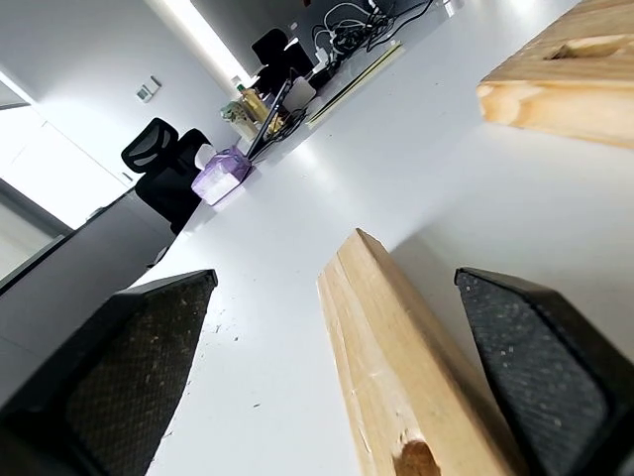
From the camera, how far is the loose leg at (395, 377)?
Options: 18 cm | 4 cm | 2 cm | 9 cm
9 cm

What's the distance from my viewpoint to the surface at (393, 383)?
Options: 9 cm | 15 cm
9 cm

what is distance between the surface at (445, 419) and the loose leg at (395, 377)
No need to be exact.
2 cm.

